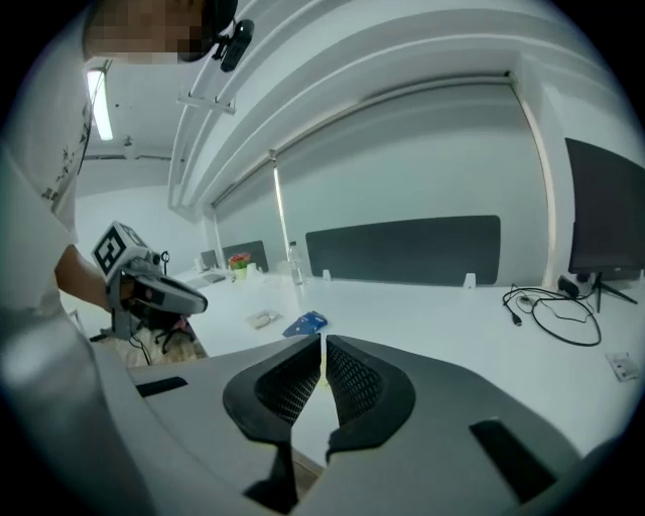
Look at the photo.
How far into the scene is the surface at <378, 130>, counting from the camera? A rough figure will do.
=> Along the camera's viewing axis, the surface at <378, 130> is 0.67m out.
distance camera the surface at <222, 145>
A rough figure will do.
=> The surface at <222, 145> lies at roughly 1.09m from the camera.
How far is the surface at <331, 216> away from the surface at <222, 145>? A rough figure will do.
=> Going straight from the surface at <331, 216> to the surface at <222, 145> covers 1.30m.
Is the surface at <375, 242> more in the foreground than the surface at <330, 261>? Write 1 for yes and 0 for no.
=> 1
